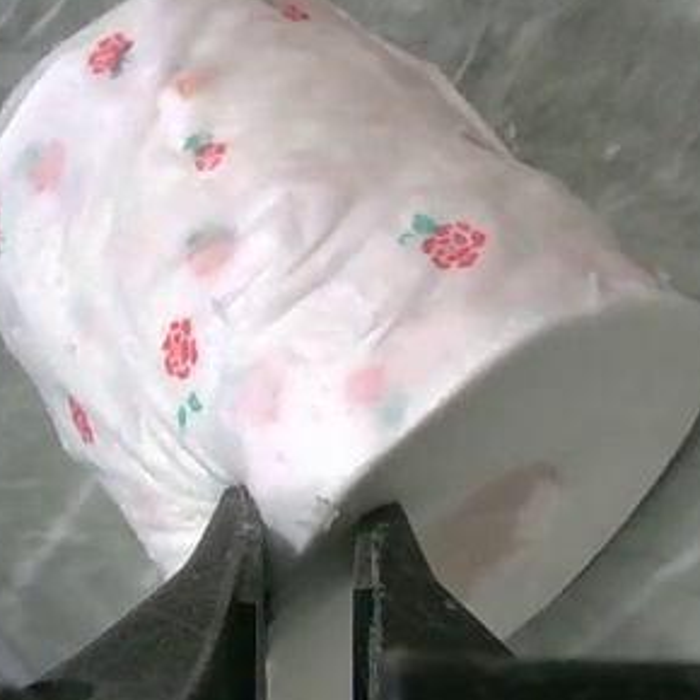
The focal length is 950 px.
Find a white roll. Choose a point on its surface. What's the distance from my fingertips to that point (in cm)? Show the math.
Where the fingertips would meet: pixel (348, 508), depth ~ 14.9 cm
White roll: pixel (266, 269), depth ~ 13.9 cm
Ahead = object depth - fingertip depth = 13.9 - 14.9 = -1.0 cm
Right of the fingertips ~ -1.2 cm
Down from the fingertips ~ -3.6 cm
Total distance = sqrt(ahead**2 + right**2 + down**2) = sqrt((-1.0)**2 + (-1.2)**2 + (-3.6)**2) = 3.9 cm
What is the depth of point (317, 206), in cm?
14.0
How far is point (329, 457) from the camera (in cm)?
12.7
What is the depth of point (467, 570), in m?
0.177
